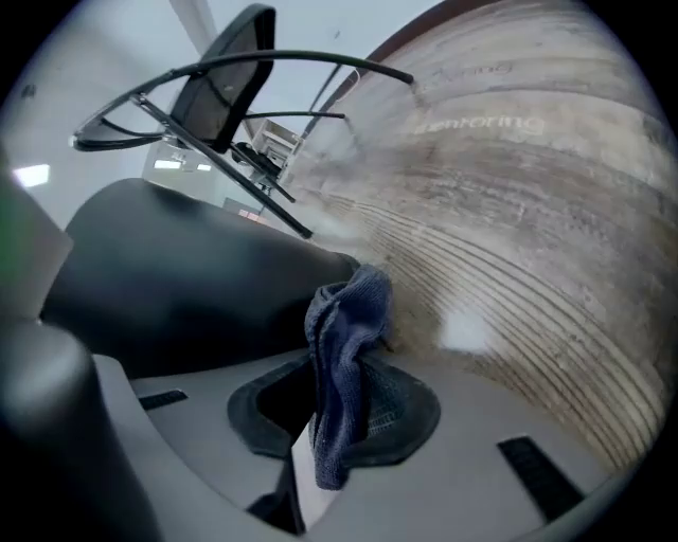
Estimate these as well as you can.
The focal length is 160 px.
Quick one: depth of point <321, 365> (cm)?
Answer: 8.3
Figure out whether point <343, 151> or point <346, 385> is nearer the camera.
Answer: point <346, 385>
State how much farther from the camera point <391, 249> is than point <318, 364>. (in cm)
Answer: 7.1
Kindly provide the distance between point <346, 385> and point <237, 176>. (in cm)
Answer: 34.6
Which one is closer up, point <286, 133> or point <237, 176>?
Answer: point <237, 176>
Give me the direct distance from point <286, 133> to point <391, 249>. (in cm)
Answer: 347.1
